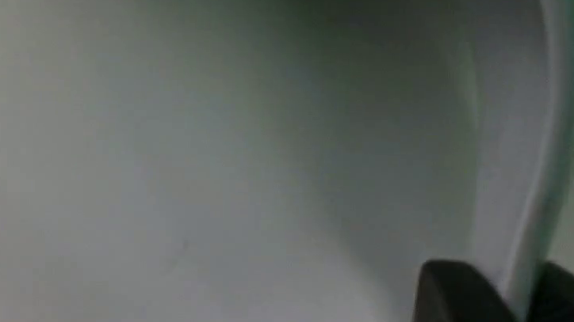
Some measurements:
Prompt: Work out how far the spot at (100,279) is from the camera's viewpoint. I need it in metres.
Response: 0.161

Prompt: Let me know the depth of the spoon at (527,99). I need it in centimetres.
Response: 14.2

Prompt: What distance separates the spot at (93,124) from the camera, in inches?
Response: 5.8

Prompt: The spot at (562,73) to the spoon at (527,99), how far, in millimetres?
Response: 8

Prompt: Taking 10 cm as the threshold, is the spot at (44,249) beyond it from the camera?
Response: Yep.

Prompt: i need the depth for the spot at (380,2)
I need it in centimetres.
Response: 13.7

